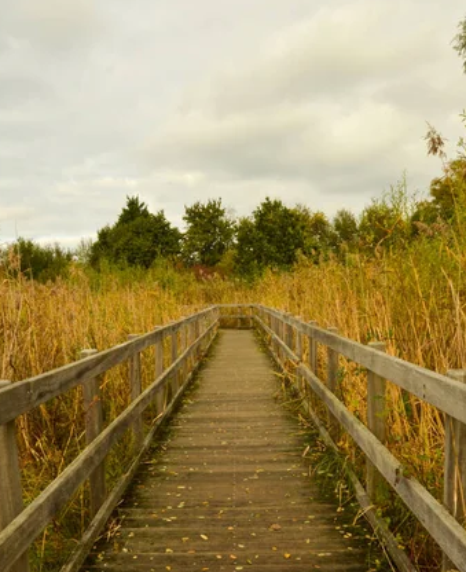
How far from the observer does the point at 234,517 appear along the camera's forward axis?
3573 millimetres

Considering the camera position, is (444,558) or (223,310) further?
(223,310)

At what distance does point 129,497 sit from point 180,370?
417 cm

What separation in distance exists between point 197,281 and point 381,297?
20041mm

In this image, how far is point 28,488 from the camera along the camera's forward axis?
3.37 meters

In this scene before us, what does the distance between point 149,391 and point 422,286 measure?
2.33 meters

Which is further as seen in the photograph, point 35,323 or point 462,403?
point 35,323

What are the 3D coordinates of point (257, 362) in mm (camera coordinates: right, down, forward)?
(469, 1450, 10634)

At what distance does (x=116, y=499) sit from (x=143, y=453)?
41.6 inches

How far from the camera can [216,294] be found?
74.2 ft

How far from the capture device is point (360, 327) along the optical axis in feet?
16.5

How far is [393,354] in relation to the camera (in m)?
3.93

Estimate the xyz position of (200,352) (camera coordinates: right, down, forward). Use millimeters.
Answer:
(-658, 1325, 11104)

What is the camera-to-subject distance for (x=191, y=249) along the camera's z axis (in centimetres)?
3886

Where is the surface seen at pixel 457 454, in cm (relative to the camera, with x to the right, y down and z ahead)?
(82, 62, 207)

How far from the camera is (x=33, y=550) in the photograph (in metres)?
2.88

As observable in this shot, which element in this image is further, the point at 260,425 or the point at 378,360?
the point at 260,425

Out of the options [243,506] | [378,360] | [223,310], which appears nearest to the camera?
[378,360]

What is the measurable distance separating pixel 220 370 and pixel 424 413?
7.01 metres

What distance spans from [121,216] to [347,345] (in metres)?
52.7

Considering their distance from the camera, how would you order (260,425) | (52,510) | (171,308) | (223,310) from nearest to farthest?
(52,510) < (260,425) < (171,308) < (223,310)

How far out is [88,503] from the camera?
351 centimetres

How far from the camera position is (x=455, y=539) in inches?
73.6
